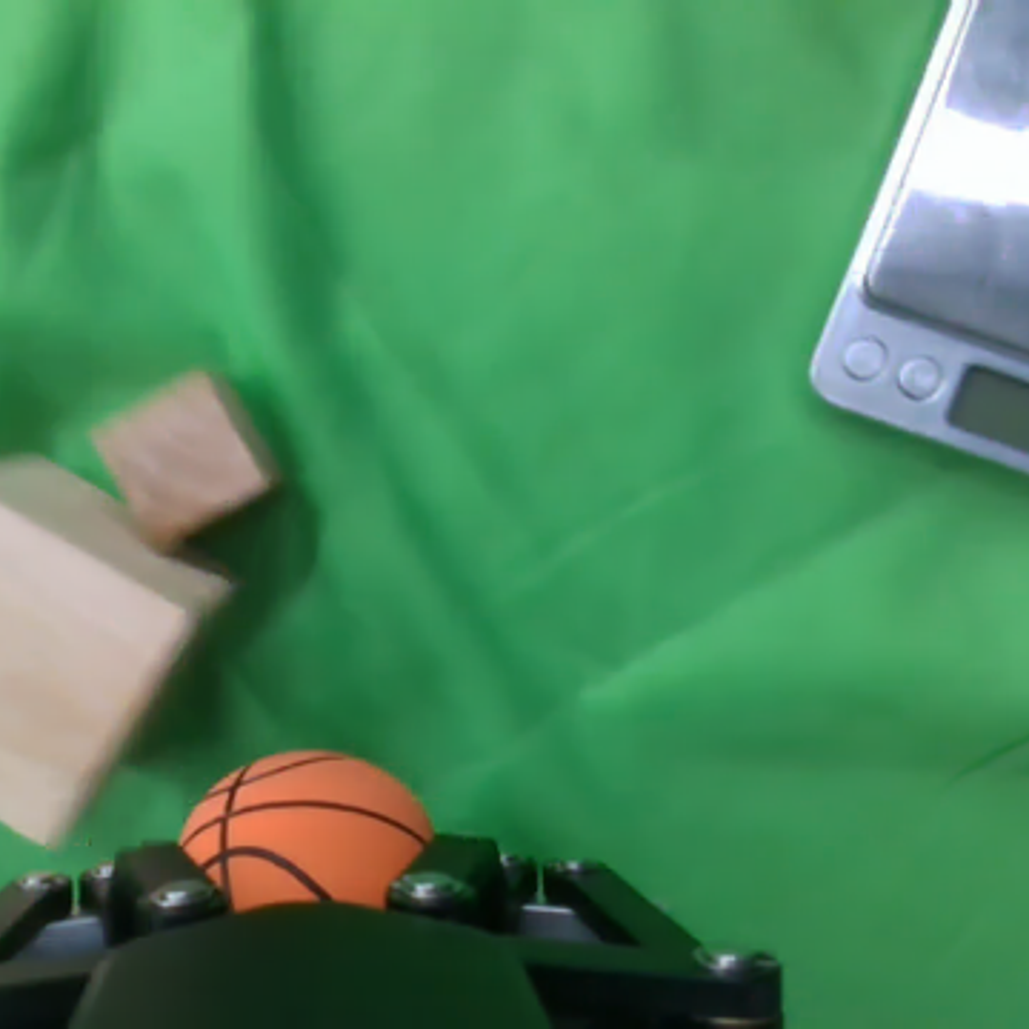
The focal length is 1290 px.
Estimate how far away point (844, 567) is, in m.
0.30
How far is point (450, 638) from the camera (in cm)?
31.1
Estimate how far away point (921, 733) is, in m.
0.30
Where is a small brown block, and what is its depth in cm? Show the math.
Location: (178, 455)
Edge pixels: (148, 394), (220, 518)
Size in the image = √((220 − 148)² + (518 − 394)²) = 143 px
Actual size ≈ 3.2 cm
Depth = focal length × actual size / size in the image = 1290 × 3.2 / 143 = 28.9 cm
